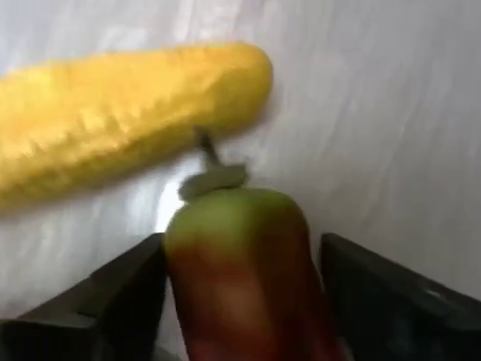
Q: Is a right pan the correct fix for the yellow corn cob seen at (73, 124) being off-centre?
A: no
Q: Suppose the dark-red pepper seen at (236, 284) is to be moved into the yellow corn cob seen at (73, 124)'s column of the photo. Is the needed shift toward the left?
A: yes
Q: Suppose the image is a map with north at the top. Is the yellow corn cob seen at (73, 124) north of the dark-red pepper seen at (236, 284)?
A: yes
